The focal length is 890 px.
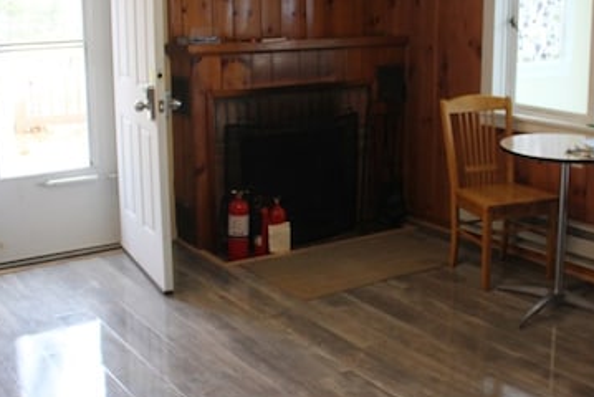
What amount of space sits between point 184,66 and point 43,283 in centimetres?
136

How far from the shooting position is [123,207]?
4997mm

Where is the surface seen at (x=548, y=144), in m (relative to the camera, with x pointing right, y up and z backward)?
(1.21, 0.26, -4.21)

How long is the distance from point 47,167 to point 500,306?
2.54 meters

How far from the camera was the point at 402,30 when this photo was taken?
5597 millimetres

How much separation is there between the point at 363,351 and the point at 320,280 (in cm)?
91

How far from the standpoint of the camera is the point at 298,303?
4.34m

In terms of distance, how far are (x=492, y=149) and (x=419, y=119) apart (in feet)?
2.64

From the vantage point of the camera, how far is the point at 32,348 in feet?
12.8

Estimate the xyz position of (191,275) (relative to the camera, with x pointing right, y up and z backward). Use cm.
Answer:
(-55, -40, -475)

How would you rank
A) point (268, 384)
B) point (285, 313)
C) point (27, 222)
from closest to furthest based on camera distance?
point (268, 384) → point (285, 313) → point (27, 222)

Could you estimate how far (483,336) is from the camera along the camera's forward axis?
3905mm

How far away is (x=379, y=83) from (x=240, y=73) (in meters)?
0.96

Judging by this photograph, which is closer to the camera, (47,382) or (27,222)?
(47,382)

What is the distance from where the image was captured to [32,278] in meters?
4.73

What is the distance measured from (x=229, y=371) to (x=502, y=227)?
2.05 meters

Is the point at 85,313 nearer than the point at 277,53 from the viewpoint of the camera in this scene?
Yes

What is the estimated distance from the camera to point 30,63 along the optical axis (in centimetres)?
482

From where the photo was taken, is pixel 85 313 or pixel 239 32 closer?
pixel 85 313

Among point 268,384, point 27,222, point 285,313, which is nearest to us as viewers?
point 268,384

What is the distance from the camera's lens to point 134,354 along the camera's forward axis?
380 centimetres

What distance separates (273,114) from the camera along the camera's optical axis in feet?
17.0

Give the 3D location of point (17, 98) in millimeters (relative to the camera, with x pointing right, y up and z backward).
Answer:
(-1476, 533, -4816)
